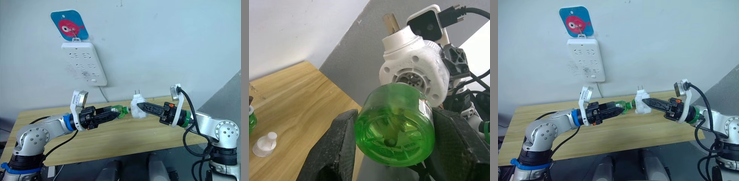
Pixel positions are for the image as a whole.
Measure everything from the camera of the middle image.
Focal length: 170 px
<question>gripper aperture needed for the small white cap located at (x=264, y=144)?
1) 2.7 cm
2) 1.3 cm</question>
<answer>1)</answer>
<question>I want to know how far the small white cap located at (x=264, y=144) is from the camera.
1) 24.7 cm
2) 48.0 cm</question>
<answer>1)</answer>
